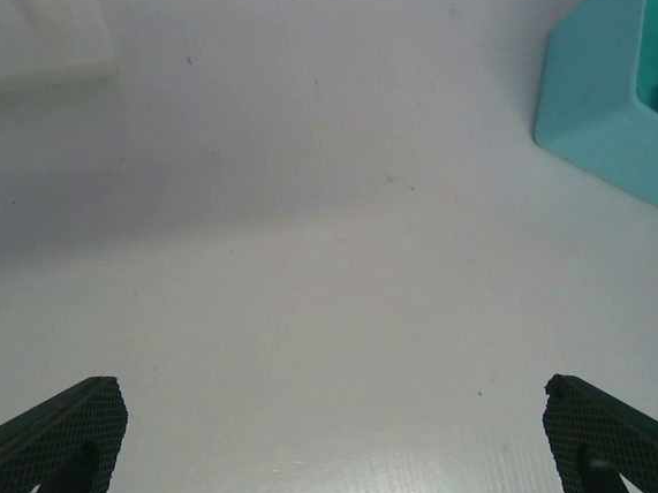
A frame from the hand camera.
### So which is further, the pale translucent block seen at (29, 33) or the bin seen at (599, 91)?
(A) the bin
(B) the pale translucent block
A

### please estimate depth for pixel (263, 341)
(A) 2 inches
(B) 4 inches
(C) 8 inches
C

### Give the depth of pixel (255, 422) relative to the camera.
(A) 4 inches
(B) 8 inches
B

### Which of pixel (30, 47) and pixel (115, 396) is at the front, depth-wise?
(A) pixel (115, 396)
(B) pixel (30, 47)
A

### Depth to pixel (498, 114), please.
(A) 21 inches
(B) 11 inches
B

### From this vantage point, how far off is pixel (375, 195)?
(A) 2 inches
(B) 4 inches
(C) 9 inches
C

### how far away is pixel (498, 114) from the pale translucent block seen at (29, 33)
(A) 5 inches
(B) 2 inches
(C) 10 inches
C

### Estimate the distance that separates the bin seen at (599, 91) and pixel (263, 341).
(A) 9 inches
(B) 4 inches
A

